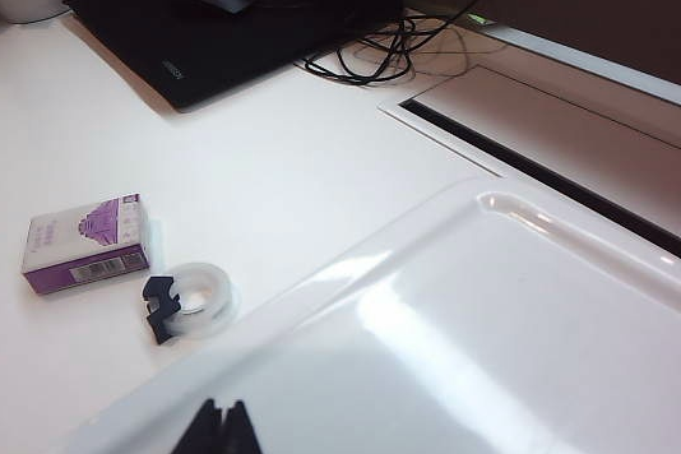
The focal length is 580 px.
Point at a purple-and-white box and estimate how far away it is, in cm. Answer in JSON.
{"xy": [89, 242], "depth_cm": 36.6}
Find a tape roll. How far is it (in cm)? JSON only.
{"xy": [203, 290], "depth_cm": 34.0}
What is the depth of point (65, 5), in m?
0.797
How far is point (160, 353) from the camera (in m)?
0.325
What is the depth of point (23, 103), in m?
0.599
